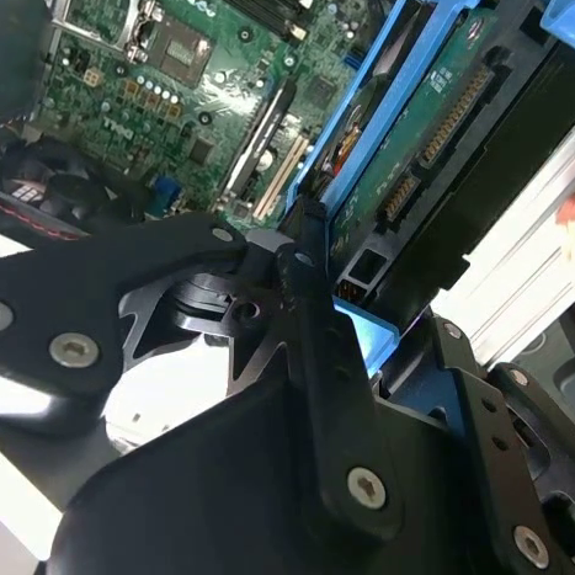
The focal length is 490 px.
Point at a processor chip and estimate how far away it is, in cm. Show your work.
Location: (181, 51)
Edge pixels: (154, 39), (206, 65)
Apparent size = √((206 − 154)² + (65 − 39)²) = 58 px
Actual size ≈ 4.3 cm
Distance from the camera = focal length × actual size ÷ apparent size = 490 × 4.3 ÷ 58 = 36.3 cm
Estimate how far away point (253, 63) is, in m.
0.384
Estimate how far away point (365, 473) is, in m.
0.065
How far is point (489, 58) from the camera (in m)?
0.101
